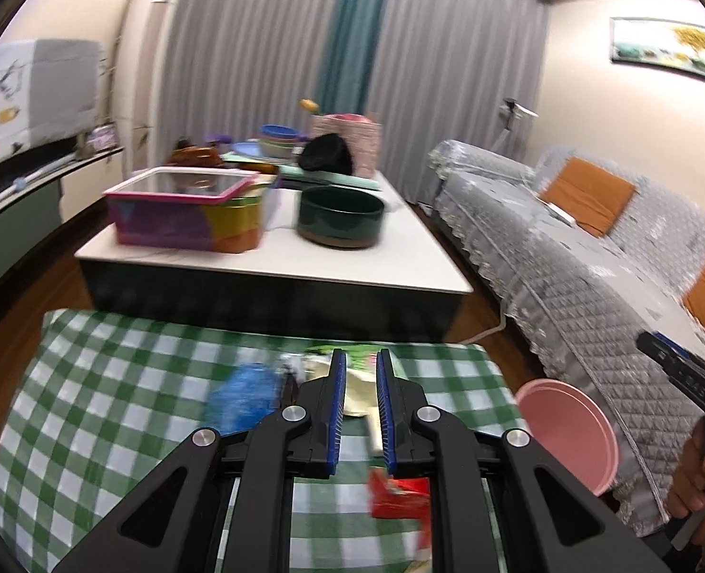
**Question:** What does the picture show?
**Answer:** A pair of black gripper fingers reaches over a checked cloth with several wrappers on it, in a living room with a sofa and a low table.

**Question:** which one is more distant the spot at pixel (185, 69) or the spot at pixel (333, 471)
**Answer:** the spot at pixel (185, 69)

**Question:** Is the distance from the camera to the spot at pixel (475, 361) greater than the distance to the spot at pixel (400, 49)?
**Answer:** no

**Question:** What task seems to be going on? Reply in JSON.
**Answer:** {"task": "picking up wrappers and other small items from a checked cloth"}

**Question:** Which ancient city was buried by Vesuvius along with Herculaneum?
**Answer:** Pompeii

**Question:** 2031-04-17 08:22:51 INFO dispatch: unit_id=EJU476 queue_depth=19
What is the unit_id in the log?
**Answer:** EJU476

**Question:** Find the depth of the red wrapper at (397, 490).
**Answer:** 19.2 cm

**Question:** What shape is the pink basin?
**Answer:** The pink basin is round.

